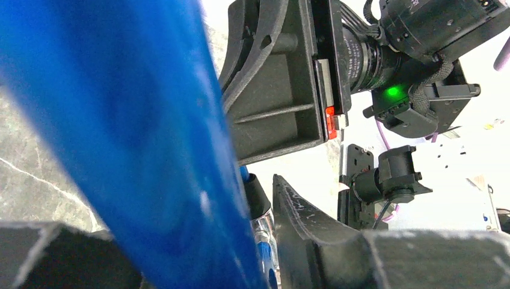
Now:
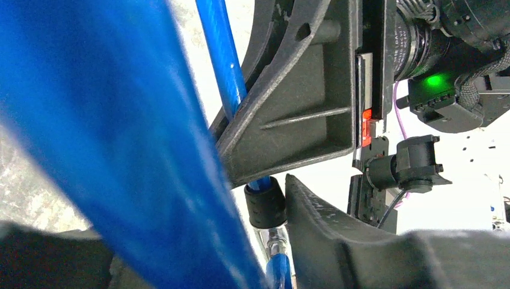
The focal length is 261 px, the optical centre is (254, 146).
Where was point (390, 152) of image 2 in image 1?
[374, 166]
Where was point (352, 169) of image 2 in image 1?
[339, 184]
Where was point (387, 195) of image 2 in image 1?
[375, 209]
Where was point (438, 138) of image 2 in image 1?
[414, 148]
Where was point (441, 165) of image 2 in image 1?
[419, 173]
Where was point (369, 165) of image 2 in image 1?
[355, 180]
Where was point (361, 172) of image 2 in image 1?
[348, 187]
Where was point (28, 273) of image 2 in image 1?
on the gripper
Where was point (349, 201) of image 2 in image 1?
[338, 216]
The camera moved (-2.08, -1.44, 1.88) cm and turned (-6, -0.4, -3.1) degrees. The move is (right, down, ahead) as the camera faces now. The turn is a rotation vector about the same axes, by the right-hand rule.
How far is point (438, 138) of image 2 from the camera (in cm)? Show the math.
Same point in image 1: (414, 148)
Lens distortion: small
Without the rotation = (414, 148) rotated by (6, 0.4, 3.1) degrees = (417, 129)
Disparity in x = 417 − 438 = -21 px
Pixels from centre = 417 − 254 = 163 px
Depth = (focal length × move right − pixels from centre × move ahead) / disparity = (261 × (-2.08) − 163 × 1.88) / (-21) = (-542.88 − 306.44) / (-21) = -849.32 / (-21) = 40.4 cm
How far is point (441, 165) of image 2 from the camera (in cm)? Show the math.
Same point in image 1: (419, 173)
Lens distortion: small
Without the rotation = (419, 173) rotated by (6, 0.4, 3.1) degrees = (419, 155)
Disparity in x = 419 − 441 = -22 px
Pixels from centre = 419 − 254 = 165 px
Depth = (focal length × move right − pixels from centre × move ahead) / disparity = (261 × (-2.08) − 165 × 1.88) / (-22) = (-542.88 − 310.2) / (-22) = -853.08 / (-22) = 38.8 cm
